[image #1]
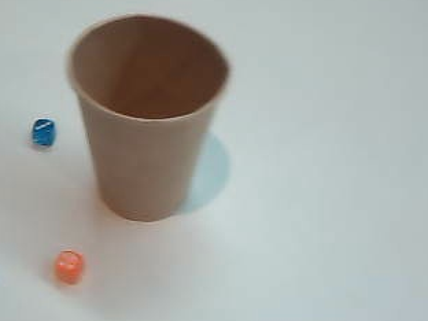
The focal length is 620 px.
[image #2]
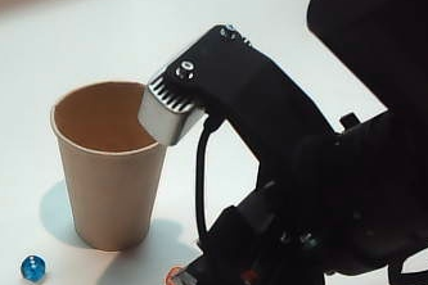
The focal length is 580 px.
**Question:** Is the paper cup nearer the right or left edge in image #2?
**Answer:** left

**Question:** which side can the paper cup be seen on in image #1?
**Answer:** left

